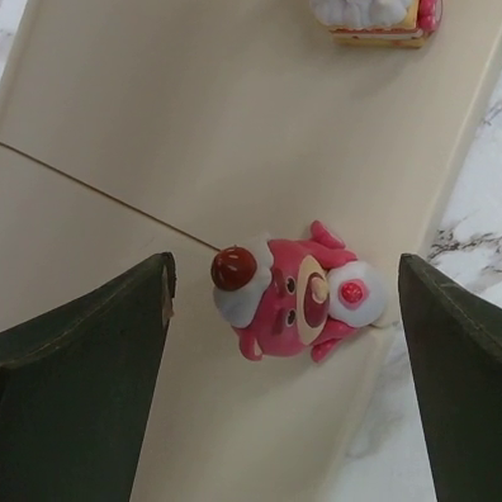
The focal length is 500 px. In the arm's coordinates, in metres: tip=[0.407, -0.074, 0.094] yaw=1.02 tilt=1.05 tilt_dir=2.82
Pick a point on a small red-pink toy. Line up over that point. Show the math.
Small red-pink toy: pixel (298, 301)
Going straight down, the gripper lands at: (285, 266)
Error right in the image ≈ 0.004 m
Error up in the image ≈ -0.010 m
Image right, in the arm's axes = (cos(yaw), sin(yaw)) = (cos(1.02), sin(1.02)) = (0.523, 0.852)
Image up, in the arm's axes = (-sin(yaw), cos(yaw)) = (-0.852, 0.523)
Move = error right × image right + error up × image up = 0.004 × (0.523, 0.852) + (-0.010) × (-0.852, 0.523) = (0.011, -0.002) m
New position = tip + move = (0.407, -0.074) + (0.011, -0.002) = (0.418, -0.076) m
Length of the move = √(0.011² + (-0.002)²) = 0.011 m
Lined up to begin with (within 0.02 m)? 0.011 < 0.02, so yes
